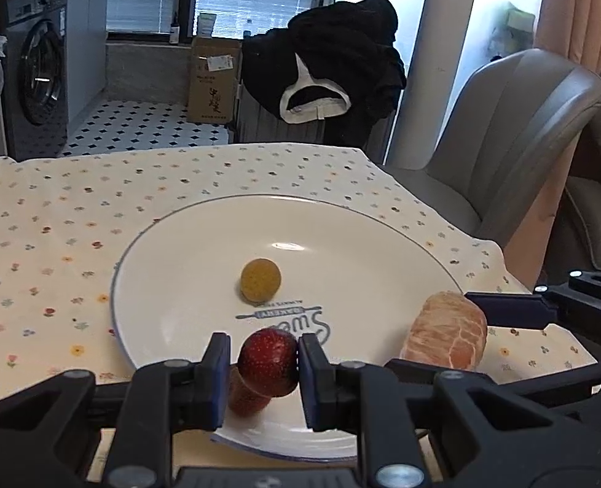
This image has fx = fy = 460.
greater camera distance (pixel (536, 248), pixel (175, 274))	pixel (536, 248)
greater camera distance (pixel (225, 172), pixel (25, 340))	pixel (225, 172)
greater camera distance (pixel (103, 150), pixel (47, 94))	pixel (103, 150)
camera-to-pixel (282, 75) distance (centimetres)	109.9
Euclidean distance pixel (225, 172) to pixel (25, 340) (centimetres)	26.1
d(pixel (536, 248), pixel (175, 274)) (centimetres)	117.9
